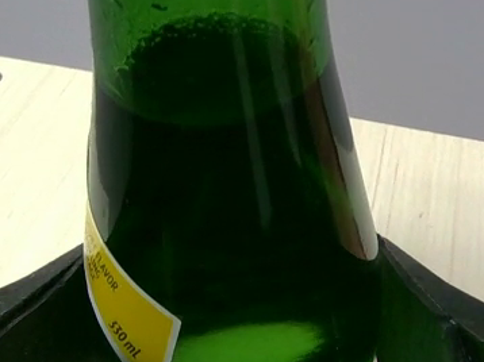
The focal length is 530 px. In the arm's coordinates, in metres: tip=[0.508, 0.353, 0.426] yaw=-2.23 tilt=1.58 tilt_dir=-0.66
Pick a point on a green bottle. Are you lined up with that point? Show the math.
Green bottle: at (231, 260)
Spot straight below the gripper: (253, 335)
Offset right in the picture ≈ 0.004 m
Offset up in the picture ≈ -0.036 m (measured parallel to the ground, though from here the point appears above the landing spot)
Picture right, in the arm's axes = (cos(yaw), sin(yaw)) = (cos(-2.23), sin(-2.23)) = (-0.612, -0.790)
Picture up, in the arm's axes = (-sin(yaw), cos(yaw)) = (0.790, -0.612)
Move = offset right · picture right + offset up · picture up = 0.004 · (-0.612, -0.790) + (-0.036) · (0.790, -0.612) = (-0.031, 0.019) m
Goal = tip + move = (0.508, 0.353) + (-0.031, 0.019) = (0.477, 0.372) m
Length of the move = √((-0.031)² + 0.019²) = 0.036 m
Lined up (within 0.02 m)? 0.036 ≥ 0.02, so no
